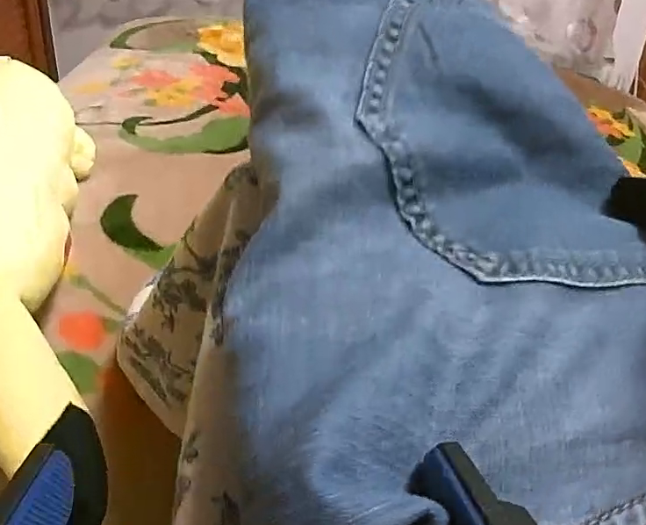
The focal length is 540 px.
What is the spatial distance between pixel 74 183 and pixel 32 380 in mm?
264

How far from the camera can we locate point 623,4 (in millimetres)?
1659

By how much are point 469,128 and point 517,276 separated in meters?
0.055

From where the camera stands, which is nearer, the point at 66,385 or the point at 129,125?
the point at 66,385

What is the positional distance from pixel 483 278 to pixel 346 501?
0.258 ft

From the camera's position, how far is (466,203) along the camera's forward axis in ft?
0.544

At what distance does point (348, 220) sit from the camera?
15.3cm

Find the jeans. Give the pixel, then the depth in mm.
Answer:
(434, 288), 143 mm

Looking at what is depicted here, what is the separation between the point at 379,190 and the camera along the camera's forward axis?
0.517 feet

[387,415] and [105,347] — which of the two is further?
[105,347]

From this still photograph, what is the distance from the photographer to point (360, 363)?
0.123 meters

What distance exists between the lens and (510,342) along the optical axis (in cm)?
13.9

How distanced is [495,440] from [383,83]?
11.6cm

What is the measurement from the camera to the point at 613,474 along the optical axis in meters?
0.119

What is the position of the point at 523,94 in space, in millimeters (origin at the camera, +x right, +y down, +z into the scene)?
(73, -60, 178)

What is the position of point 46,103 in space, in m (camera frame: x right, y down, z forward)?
(-0.262, -0.162, 0.462)

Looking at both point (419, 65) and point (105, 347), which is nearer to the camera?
point (419, 65)

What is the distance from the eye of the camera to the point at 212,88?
798 mm
